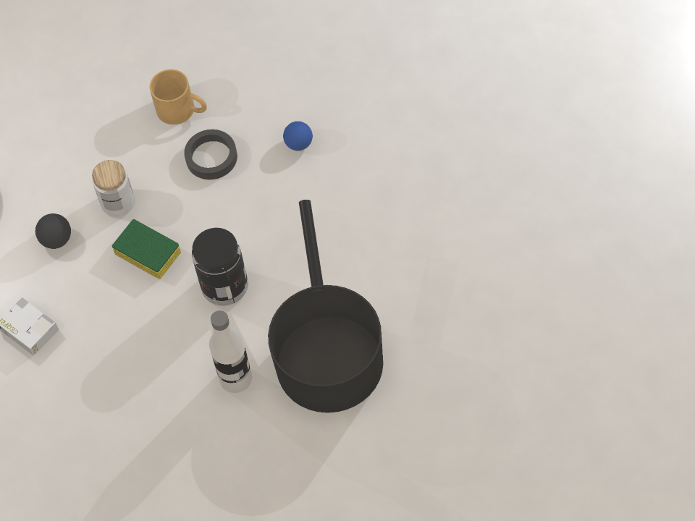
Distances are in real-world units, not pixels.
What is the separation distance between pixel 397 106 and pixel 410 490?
0.804 m

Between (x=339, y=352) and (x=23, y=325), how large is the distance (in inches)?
22.97

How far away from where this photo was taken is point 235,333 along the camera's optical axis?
3.283 meters

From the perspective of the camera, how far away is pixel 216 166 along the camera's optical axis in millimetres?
3623

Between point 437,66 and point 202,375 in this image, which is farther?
point 437,66

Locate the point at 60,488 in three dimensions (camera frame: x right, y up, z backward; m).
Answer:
(-0.506, -0.402, -3.341)

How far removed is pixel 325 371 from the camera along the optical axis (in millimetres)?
3414

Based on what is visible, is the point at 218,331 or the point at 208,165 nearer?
the point at 218,331

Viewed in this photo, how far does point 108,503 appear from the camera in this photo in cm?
332.1

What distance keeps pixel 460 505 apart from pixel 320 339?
41.0 cm

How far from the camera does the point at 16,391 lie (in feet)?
11.293

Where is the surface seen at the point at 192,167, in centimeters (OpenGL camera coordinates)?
(-29.7, 17.8, -362.6)

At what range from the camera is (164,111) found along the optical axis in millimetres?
3669

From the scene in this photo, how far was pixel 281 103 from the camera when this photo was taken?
3.713m

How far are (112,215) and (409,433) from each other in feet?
2.383

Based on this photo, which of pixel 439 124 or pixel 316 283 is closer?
pixel 316 283

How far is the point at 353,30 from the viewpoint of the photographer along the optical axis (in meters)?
3.788
